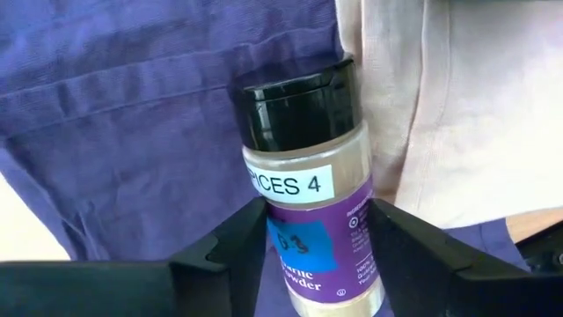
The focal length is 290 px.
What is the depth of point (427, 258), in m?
0.066
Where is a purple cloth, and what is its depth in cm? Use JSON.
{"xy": [121, 166], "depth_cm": 11.3}
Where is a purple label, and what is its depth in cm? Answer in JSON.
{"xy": [321, 234], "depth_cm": 9.7}
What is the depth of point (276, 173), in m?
0.091
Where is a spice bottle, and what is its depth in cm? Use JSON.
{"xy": [302, 123], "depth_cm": 8.4}
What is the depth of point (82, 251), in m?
0.129
